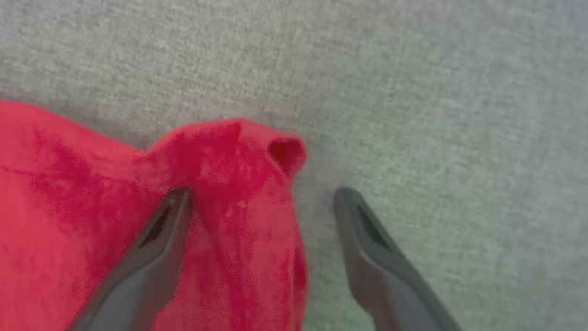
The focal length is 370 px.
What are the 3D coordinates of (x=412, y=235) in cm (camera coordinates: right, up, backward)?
(3.3, -2.0, -10.7)

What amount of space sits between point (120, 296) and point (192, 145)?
0.125 feet

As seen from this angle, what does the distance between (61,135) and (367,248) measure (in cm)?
7.6

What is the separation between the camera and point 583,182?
0.383 ft

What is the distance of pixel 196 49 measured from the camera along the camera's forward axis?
9.4cm

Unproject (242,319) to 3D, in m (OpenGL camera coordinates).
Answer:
(-0.014, -0.040, -0.094)

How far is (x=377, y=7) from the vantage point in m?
0.103

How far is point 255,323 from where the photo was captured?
9.3 cm

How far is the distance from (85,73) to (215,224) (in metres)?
0.051

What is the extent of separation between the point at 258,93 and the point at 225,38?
0.016 meters

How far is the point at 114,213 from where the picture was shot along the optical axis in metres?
0.088

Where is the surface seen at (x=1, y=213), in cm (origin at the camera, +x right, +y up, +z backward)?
(-7.3, -1.2, -8.3)

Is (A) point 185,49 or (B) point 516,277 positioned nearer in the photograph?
(A) point 185,49

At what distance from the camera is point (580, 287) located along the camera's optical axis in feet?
0.390

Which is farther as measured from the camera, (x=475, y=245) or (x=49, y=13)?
(x=475, y=245)

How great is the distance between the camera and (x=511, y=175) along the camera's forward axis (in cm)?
11.2

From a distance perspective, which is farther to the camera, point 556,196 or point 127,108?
point 556,196

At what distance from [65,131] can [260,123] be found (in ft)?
0.157

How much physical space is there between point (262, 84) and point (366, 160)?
0.035 meters

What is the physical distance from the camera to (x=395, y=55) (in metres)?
0.104

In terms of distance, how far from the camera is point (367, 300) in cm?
8.2
